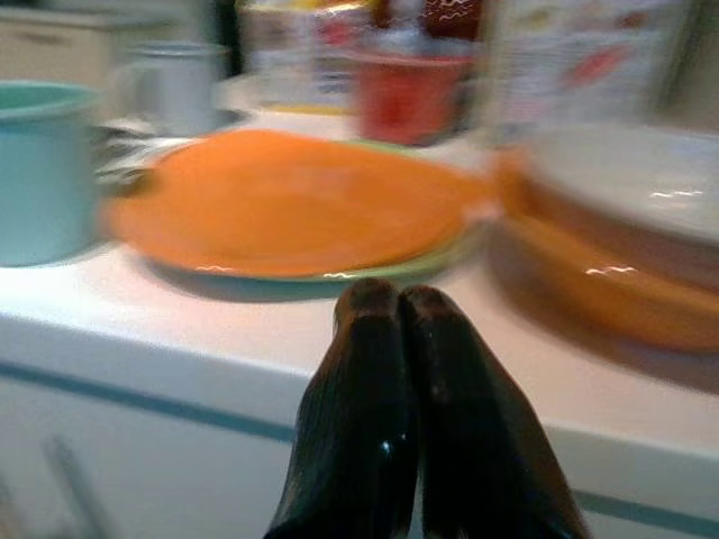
Estimate how far from the lens the orange plate at 292,203 is. [meters] Reply in plain English.
Answer:
0.308 m.
Estimate how far from the lens the spot at 292,353 is. [meters] Reply in plain English.
Answer:
0.193 m.
Estimate how far from the lens the spot at 488,93 is. [meters] Reply in plain English.
Answer:
0.447 m.
Estimate how far from the lens the spot at 426,511 is. [meters] Reply in plain English.
Answer:
0.067 m.
Estimate how far from the lens the spot at 93,457 is. [meters] Reply in plain English.
Answer:
0.287 m.
